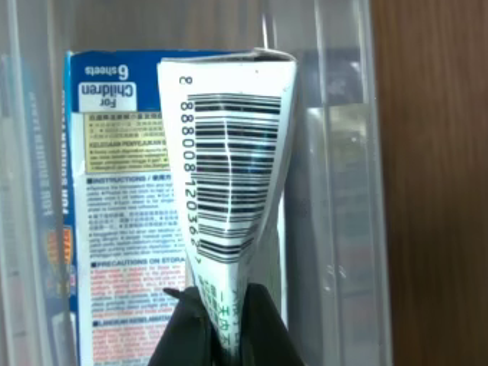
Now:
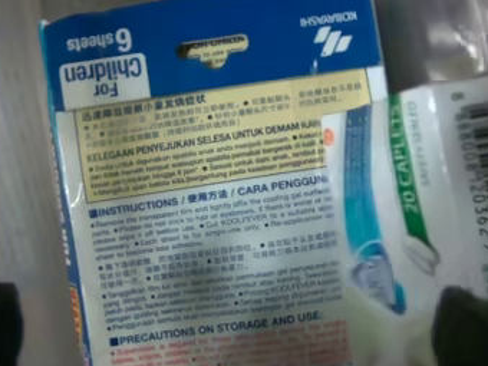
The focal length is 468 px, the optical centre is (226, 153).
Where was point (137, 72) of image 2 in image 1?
[129, 94]
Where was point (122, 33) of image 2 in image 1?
[123, 68]
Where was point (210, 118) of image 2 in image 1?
hidden
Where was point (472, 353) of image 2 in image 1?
on the gripper
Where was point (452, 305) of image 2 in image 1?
on the gripper
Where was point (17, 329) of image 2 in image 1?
on the gripper
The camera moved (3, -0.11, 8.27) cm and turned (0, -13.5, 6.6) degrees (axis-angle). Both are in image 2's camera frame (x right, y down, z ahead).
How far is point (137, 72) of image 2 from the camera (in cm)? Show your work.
Same point in image 1: (129, 94)
Lens distortion: small
With the camera's turn undone = (129, 94) rotated by (0, 13.5, -6.6) degrees = (234, 100)
Parallax in x = 234 - 137 = 97 px
Pixels from centre = 234 - 226 = 8 px
Depth = (focal length * move right - pixels from centre * move ahead) / parallax = (468 * 3 - 8 * 8.27) / 97 = (1404 - 66.16) / 97 = 1337.84 / 97 = 13.8 cm
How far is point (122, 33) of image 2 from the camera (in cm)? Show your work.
Same point in image 1: (123, 68)
Lens distortion: small
With the camera's turn undone = (123, 68) rotated by (0, 13.5, -6.6) degrees = (226, 76)
Parallax in x = 226 - 122 = 104 px
Pixels from centre = 226 - 226 = 0 px
Depth = (focal length * move right - pixels from centre * move ahead) / parallax = (468 * 3 - 0 * 8.27) / 104 = (1404 - 0) / 104 = 1404 / 104 = 13.5 cm
